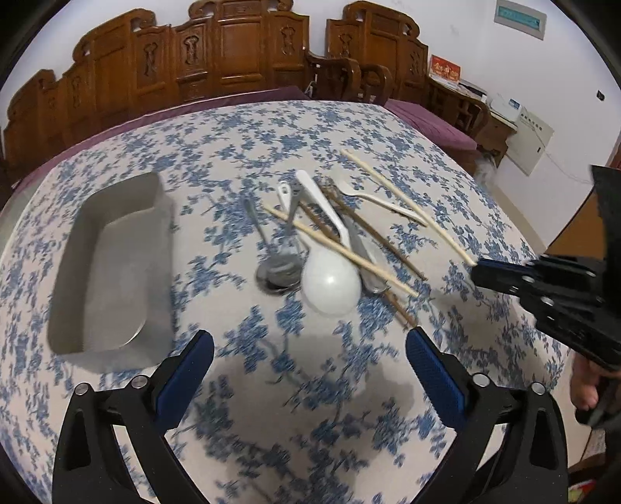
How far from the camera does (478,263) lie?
0.149 meters

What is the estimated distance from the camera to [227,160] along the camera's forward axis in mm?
333

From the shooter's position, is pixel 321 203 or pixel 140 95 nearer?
pixel 321 203

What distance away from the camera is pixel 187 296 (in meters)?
0.199

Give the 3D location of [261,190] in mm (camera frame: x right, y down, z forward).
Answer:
(-62, -94, 294)

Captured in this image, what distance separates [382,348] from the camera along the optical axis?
18.9 centimetres

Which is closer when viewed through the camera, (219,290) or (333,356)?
(333,356)

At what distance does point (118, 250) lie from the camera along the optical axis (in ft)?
0.704

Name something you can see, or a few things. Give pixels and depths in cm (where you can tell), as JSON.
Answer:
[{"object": "table", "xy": [388, 128], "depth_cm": 49.1}, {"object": "metal spoon", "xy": [278, 271], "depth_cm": 21.2}, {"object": "light chopstick", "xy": [342, 252], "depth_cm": 22.7}, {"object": "white ladle spoon", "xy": [330, 283], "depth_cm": 20.2}, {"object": "cabinet", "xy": [536, 140]}, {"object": "empty grey metal tray", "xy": [109, 264], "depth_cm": 20.3}]

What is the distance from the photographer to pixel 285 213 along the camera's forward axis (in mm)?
268

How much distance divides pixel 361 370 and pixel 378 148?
394 millimetres

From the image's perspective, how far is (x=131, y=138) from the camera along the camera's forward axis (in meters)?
0.399

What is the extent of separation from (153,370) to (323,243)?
203 millimetres

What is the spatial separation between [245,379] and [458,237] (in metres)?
0.311

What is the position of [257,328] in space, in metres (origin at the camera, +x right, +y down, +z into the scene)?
(-0.043, 0.054, 0.190)

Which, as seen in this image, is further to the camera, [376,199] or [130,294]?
[376,199]

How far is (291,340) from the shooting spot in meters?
0.188

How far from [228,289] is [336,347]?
0.109m
